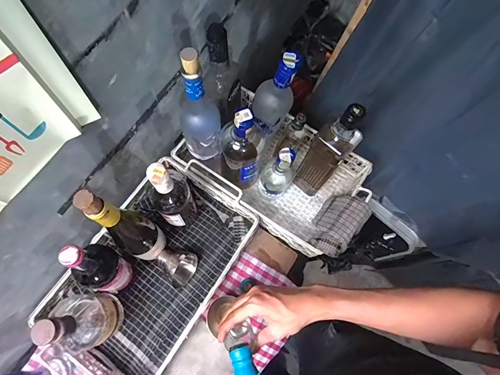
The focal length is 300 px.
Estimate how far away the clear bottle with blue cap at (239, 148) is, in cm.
58.6
